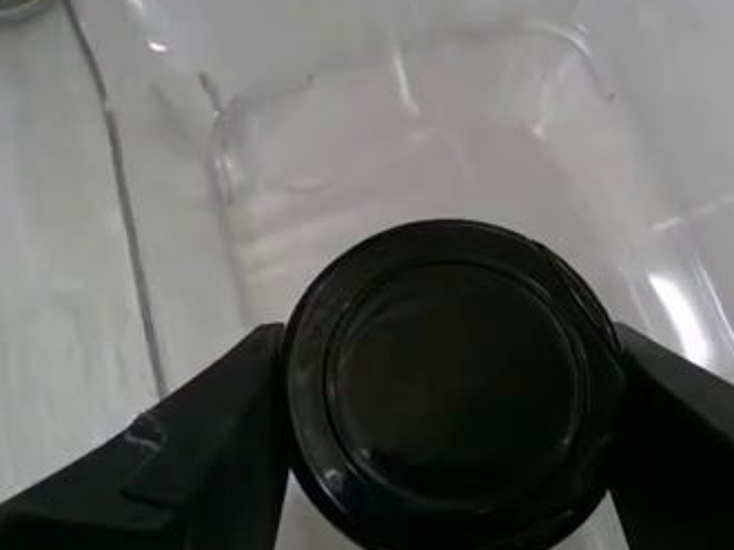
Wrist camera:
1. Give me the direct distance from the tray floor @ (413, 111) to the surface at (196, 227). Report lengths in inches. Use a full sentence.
The vector from the tray floor @ (413, 111) to the surface at (196, 227) has a length of 3.4 inches.
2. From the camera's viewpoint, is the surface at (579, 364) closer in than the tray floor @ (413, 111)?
yes
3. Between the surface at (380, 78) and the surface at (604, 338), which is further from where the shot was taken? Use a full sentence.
Between the surface at (604, 338) and the surface at (380, 78), the object deeper in the scene is the surface at (380, 78).
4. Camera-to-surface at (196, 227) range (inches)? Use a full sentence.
Looking through the camera, the surface at (196, 227) is about 9.7 inches away.
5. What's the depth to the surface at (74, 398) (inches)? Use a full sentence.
The distance between the lens and the surface at (74, 398) is 9.1 inches.
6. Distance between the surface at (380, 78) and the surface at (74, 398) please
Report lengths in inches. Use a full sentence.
The vector from the surface at (380, 78) to the surface at (74, 398) has a length of 5.9 inches.
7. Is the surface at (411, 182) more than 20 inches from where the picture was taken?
no
